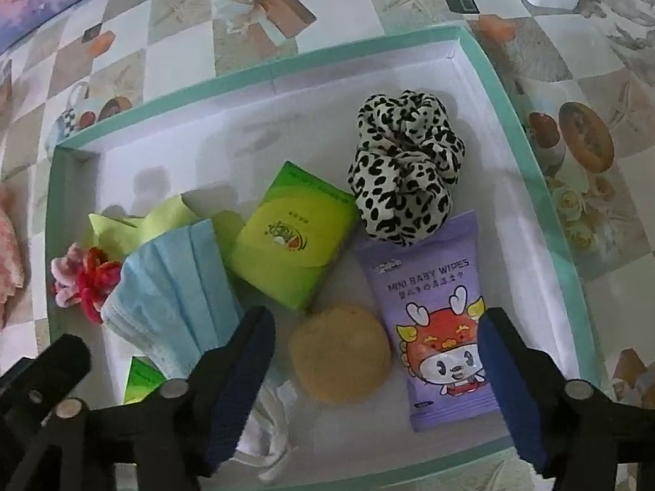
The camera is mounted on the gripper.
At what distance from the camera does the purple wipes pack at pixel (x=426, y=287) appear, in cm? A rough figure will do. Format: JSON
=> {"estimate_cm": 18}
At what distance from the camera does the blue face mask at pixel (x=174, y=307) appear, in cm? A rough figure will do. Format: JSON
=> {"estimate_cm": 16}
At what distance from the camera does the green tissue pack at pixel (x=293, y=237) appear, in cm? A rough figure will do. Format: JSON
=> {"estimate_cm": 18}
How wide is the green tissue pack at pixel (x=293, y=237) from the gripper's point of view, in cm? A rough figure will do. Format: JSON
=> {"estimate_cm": 5}
